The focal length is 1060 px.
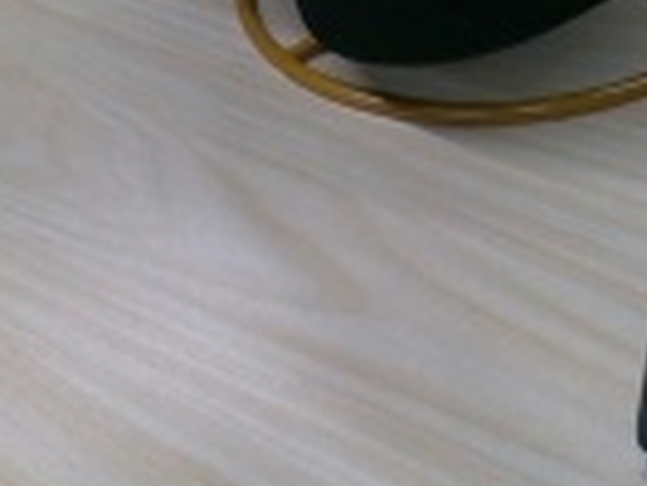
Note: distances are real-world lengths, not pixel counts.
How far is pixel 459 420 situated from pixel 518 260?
0.04m

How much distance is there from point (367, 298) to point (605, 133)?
0.08 meters

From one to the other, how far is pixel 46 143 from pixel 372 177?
9.6 centimetres

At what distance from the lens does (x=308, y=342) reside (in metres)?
0.23

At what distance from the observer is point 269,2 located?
32.9 centimetres

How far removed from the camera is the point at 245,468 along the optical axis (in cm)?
21.3

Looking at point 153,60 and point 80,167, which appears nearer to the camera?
point 80,167

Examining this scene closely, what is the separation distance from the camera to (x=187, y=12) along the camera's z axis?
0.33 m

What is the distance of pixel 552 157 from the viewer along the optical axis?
264mm

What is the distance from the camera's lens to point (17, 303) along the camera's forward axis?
0.831 ft

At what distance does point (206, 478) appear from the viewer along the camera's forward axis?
0.21 metres

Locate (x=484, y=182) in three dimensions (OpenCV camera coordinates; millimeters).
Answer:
(38, -15, 262)

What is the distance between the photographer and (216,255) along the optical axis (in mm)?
256

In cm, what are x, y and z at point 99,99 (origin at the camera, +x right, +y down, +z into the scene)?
(-6.6, -4.2, 30.7)

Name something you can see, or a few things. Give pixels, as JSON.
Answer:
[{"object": "thin gold ring", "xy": [518, 85]}]

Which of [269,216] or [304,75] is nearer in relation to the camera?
[269,216]

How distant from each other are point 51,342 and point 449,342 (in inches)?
3.58
